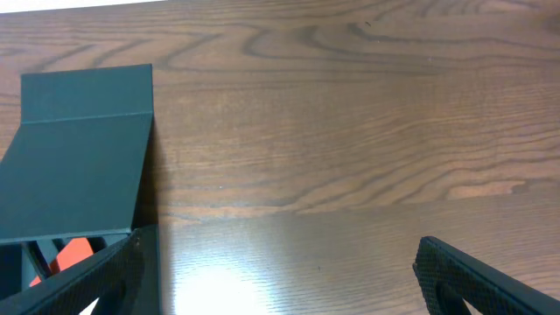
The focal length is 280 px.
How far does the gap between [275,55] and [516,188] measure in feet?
1.365

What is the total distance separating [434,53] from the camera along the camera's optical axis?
0.442m

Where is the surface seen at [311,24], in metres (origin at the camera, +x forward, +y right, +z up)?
(0.446, 0.054, 0.207)

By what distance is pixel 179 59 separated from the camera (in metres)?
0.440

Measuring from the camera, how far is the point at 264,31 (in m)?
0.445

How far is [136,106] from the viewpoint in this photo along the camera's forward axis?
0.432 m

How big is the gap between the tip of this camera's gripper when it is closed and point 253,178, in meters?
0.329

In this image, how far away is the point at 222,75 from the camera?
0.438 metres

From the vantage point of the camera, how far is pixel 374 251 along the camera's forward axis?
0.411 m

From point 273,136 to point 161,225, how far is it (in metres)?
0.210

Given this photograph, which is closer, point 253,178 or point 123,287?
point 123,287

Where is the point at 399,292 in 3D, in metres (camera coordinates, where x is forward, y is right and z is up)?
(0.406, 0.176, -0.196)

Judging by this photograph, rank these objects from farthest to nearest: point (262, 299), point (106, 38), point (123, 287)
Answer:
1. point (106, 38)
2. point (262, 299)
3. point (123, 287)

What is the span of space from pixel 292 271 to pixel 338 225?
9.4 centimetres

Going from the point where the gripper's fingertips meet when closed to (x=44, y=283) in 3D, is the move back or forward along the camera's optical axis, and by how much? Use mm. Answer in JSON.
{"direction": "back", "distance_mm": 32}

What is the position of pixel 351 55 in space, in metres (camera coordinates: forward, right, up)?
(0.441, 0.115, 0.157)

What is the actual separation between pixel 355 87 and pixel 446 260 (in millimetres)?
389

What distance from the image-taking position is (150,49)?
44.1cm

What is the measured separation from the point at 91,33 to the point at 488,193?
2.160 ft

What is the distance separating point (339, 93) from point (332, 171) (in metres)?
0.121

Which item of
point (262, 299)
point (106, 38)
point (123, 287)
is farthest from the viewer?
point (106, 38)

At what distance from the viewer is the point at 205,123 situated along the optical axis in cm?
43.0

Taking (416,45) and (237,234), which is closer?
(237,234)

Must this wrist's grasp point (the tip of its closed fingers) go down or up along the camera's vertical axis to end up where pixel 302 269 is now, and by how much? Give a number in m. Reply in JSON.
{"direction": "down", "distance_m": 0.129}

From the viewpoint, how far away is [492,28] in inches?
17.57

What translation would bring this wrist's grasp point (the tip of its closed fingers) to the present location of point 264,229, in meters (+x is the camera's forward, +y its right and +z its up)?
(0.320, -0.018, -0.072)

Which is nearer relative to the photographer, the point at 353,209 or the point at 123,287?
the point at 123,287
